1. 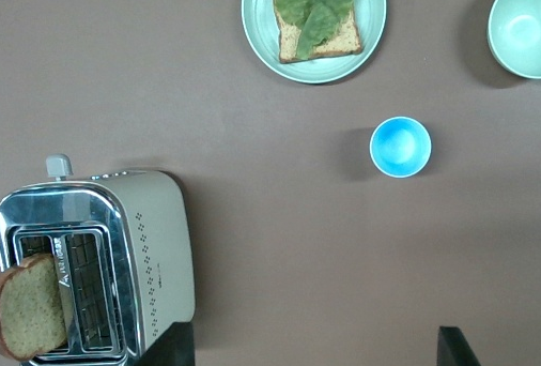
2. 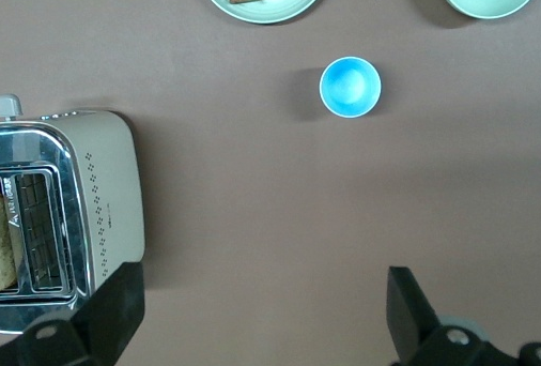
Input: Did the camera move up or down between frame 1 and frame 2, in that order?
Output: Down.
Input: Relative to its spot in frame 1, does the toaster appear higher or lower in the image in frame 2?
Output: Higher.
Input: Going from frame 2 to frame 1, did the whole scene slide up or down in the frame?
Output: Down.
